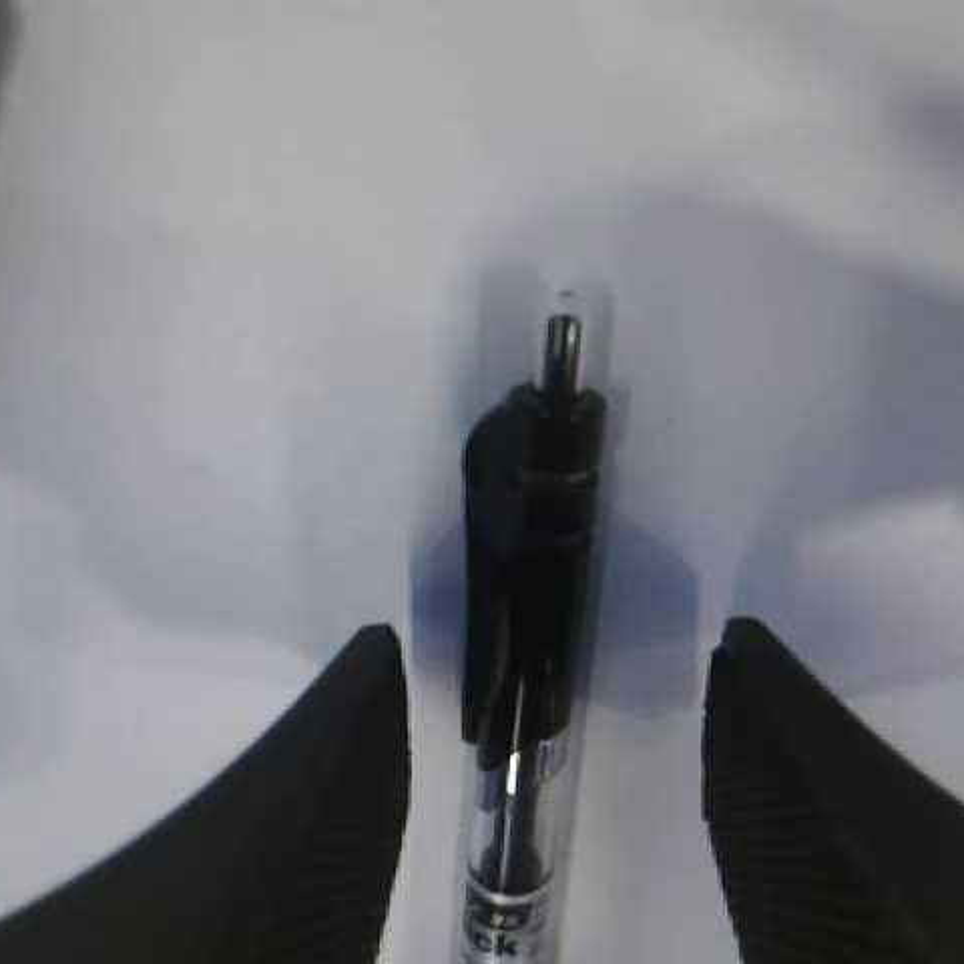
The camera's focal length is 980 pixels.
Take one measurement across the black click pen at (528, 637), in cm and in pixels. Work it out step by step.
Real size: about 1.4 cm
Opposite edges: (467, 633), (579, 642)
Size in pixels = sqrt((579 - 467)^2 + (642 - 633)^2) = 112 px
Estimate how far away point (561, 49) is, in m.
0.103
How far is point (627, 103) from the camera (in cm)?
10.4
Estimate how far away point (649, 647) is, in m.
0.125
